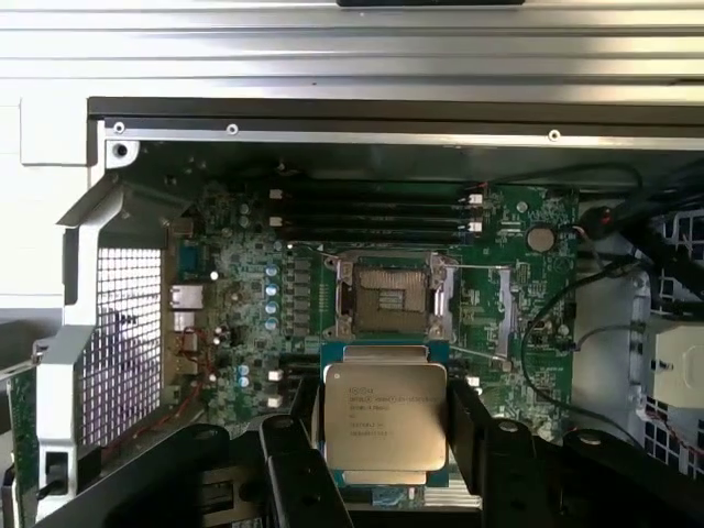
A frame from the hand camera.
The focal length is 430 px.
How wide does the cpu measure? Use a full sentence.

The cpu has a width of 3.7 centimeters.

In the actual world, the cpu at (386, 416) is how far from the socket at (393, 300)? Use a full sentence.

A straight line from the cpu to the socket would be 20.5 centimeters long.

